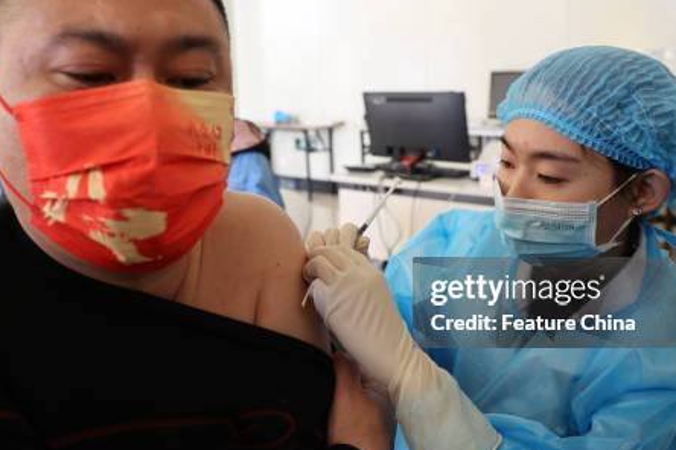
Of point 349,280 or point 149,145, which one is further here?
point 349,280

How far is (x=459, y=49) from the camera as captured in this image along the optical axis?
5096 millimetres

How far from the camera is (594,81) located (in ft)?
3.36

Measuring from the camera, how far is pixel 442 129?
9.73 ft

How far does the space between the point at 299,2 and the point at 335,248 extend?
5.52 m

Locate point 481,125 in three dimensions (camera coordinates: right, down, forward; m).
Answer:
(1.24, -0.86, 4.91)

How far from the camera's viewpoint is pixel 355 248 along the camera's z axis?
3.18 ft

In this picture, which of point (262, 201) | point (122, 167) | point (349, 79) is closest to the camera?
point (122, 167)

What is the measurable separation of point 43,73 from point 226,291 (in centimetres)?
33

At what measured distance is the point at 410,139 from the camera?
3092mm

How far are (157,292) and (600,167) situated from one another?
799 mm

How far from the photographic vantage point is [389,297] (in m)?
0.87

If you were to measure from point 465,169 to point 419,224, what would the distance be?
0.47m

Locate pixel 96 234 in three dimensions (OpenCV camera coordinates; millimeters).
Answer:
(-237, 10, 560)

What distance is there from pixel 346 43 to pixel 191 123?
541cm

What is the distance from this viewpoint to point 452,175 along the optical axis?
10.4ft

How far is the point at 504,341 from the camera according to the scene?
3.36ft

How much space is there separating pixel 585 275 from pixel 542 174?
206mm

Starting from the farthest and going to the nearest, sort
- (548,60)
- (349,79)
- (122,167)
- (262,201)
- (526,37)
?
(349,79) > (526,37) > (548,60) > (262,201) > (122,167)

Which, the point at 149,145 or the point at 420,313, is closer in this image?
the point at 149,145

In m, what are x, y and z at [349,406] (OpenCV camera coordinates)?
(0.01, 0.23, 0.73)

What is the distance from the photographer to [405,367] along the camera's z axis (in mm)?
825

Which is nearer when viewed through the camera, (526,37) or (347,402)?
(347,402)
